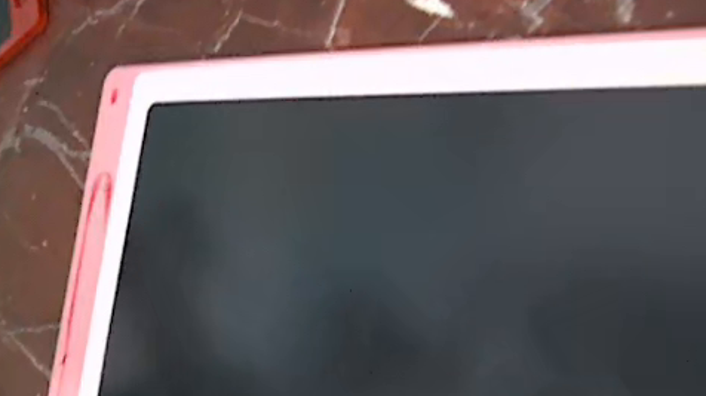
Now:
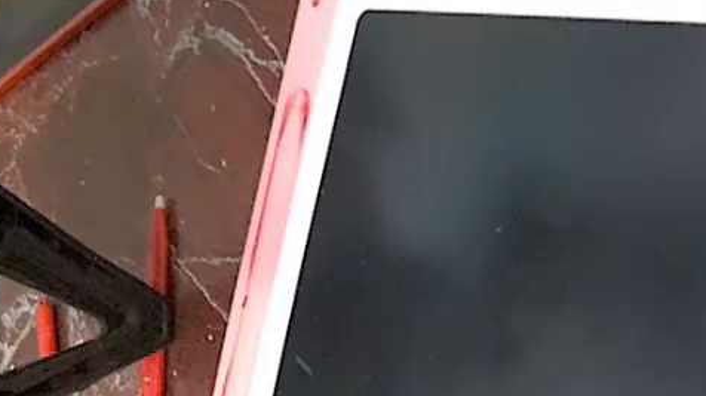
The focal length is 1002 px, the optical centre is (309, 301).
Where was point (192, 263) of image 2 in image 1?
[19, 333]
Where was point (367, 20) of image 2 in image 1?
[154, 111]
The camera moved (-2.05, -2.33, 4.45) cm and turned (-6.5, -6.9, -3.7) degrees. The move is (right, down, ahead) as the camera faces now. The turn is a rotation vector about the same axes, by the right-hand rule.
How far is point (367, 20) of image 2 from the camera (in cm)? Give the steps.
Match in image 1: (154, 111)
Lens distortion: small, but non-square pixels can throw off triangulation
Estimated depth ≈ 25.9 cm
